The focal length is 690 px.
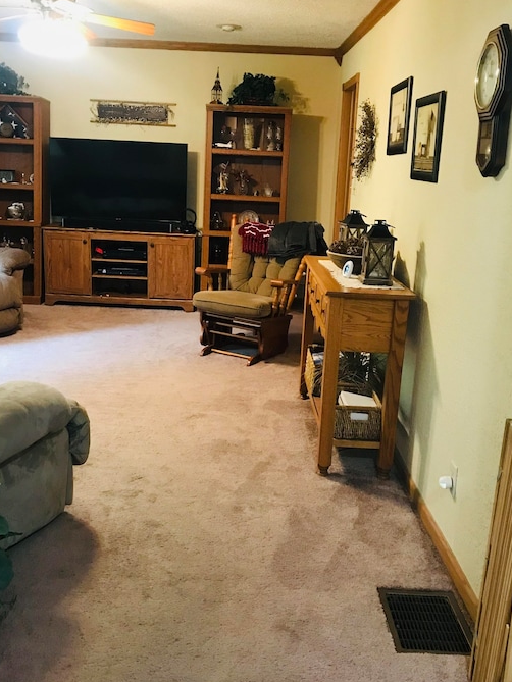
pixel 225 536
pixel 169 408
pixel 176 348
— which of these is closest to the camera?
pixel 225 536

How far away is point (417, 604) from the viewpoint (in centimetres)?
234

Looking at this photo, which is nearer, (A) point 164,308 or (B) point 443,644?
(B) point 443,644

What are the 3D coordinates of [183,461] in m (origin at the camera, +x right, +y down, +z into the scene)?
(-0.35, 0.58, 3.33)

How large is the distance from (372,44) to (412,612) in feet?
12.9

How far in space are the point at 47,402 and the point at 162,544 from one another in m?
0.69

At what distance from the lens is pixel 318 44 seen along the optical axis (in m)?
6.19

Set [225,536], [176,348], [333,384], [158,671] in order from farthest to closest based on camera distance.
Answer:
[176,348]
[333,384]
[225,536]
[158,671]

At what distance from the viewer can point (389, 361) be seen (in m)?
3.15

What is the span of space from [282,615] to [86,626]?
24.2 inches

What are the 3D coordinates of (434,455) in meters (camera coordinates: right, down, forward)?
(0.73, 0.47, 2.84)

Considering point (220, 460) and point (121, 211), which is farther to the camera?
point (121, 211)

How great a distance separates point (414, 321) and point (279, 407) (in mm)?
1165

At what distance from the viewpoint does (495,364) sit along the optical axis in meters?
2.20

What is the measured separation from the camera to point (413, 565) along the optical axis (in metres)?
2.57

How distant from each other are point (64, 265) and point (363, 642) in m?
5.15

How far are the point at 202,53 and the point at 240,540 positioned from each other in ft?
17.2

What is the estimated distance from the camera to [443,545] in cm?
262

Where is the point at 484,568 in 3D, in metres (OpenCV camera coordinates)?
(0.63, 0.63, 1.92)

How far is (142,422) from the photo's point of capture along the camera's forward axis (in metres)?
3.78

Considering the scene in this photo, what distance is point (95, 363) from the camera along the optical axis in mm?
4785

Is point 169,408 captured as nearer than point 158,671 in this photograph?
No

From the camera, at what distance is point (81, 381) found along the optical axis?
14.4ft
